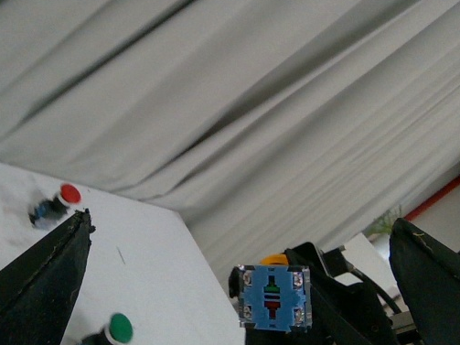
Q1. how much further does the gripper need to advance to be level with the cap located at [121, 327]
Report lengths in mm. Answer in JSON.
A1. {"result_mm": 189}

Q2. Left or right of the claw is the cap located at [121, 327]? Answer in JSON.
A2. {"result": "left"}

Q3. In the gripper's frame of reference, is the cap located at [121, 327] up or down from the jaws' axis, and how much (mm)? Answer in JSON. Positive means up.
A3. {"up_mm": -350}

